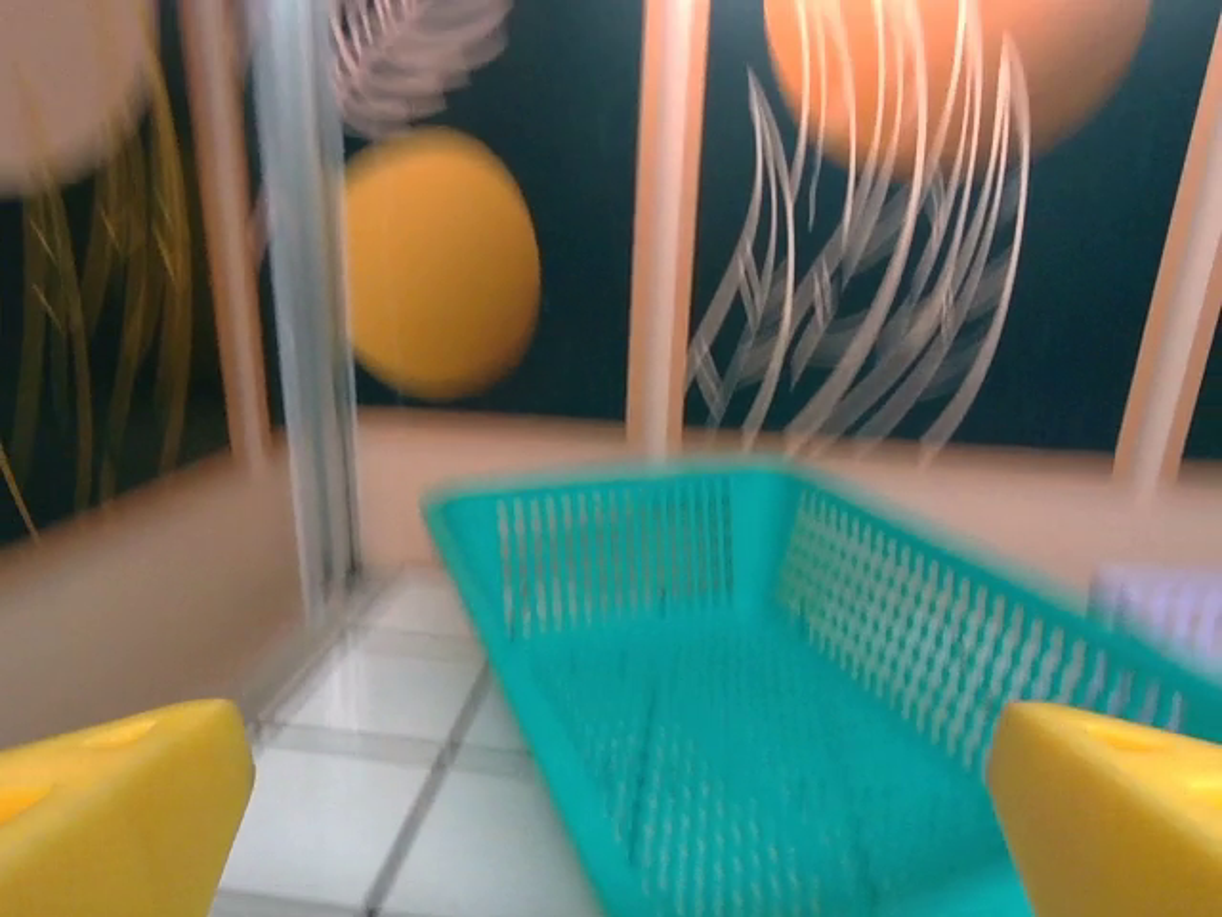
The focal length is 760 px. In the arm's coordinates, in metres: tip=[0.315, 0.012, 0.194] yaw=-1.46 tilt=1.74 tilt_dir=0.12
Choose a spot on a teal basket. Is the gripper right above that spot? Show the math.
Teal basket: at (757, 673)
Spot straight below the gripper: below the image
Gap right in the image ≈ 0.094 m
Gap up in the image ≈ 0.325 m
Image right, in the arm's axes = (cos(yaw), sin(yaw)) = (cos(-1.46), sin(-1.46)) = (0.111, -0.994)
Image up, in the arm's axes = (-sin(yaw), cos(yaw)) = (0.994, 0.111)
Move = gap right × image right + gap up × image up = 0.094 × (0.111, -0.994) + 0.325 × (0.994, 0.111) = (0.333, -0.057) m
Target = tip + move = (0.315, 0.012) + (0.333, -0.057) = (0.648, -0.045) m
Distance to move = √(0.333² + (-0.057)²) = 0.338 m
Lined up (within 0.02 m)? 0.338 ≥ 0.02, so no
